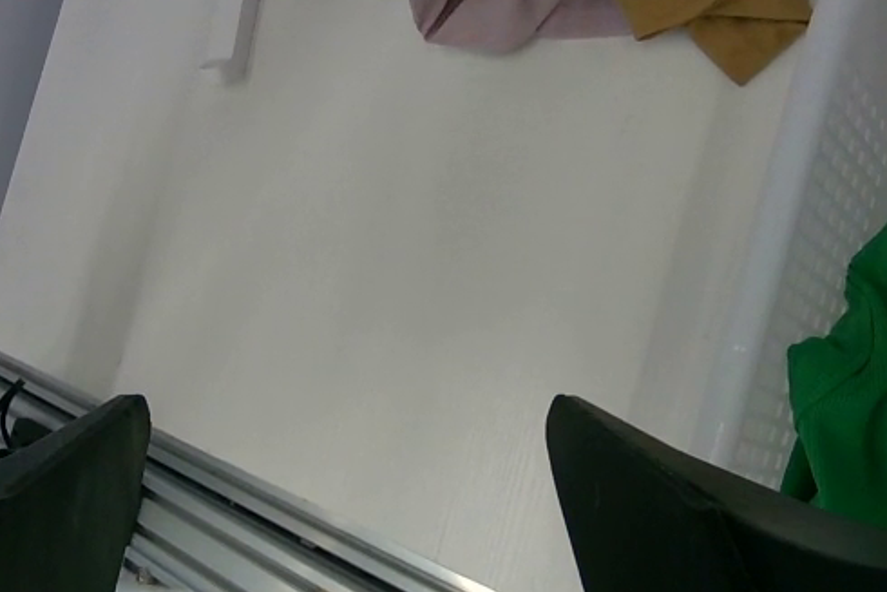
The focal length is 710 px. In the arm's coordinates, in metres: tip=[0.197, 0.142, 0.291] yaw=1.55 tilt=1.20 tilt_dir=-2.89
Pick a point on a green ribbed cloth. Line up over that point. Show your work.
Green ribbed cloth: pixel (860, 377)
Where the gripper would land: (655, 454)
Error right in the picture: about 0.094 m
Error up in the picture: about 0.022 m
Picture right, in the arm's axes = (cos(yaw), sin(yaw)) = (cos(1.55), sin(1.55)) = (0.021, 1.000)
Picture up, in the arm's axes = (-sin(yaw), cos(yaw)) = (-1.000, 0.021)
Move = error right * picture right + error up * picture up = 0.094 * (0.021, 1.000) + 0.022 * (-1.000, 0.021) = (-0.020, 0.094) m
Target = tip + move = (0.197, 0.142) + (-0.020, 0.094) = (0.177, 0.236) m
Length of the move = sqrt((-0.020)^2 + 0.094^2) = 0.096 m
Lined up already (within 0.02 m)? 0.096 >= 0.02, so no
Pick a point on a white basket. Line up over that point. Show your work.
White basket: pixel (851, 138)
Where the gripper would land: (655, 454)
Error right in the picture: about 0.105 m
Error up in the picture: about 0.119 m
Picture right, in the arm's axes = (cos(yaw), sin(yaw)) = (cos(1.55), sin(1.55)) = (0.021, 1.000)
Picture up, in the arm's axes = (-sin(yaw), cos(yaw)) = (-1.000, 0.021)
Move = error right * picture right + error up * picture up = 0.105 * (0.021, 1.000) + 0.119 * (-1.000, 0.021) = (-0.117, 0.107) m
Target = tip + move = (0.197, 0.142) + (-0.117, 0.107) = (0.080, 0.249) m
Length of the move = sqrt((-0.117)^2 + 0.107^2) = 0.159 m
Lined up already (within 0.02 m)? 0.159 >= 0.02, so no
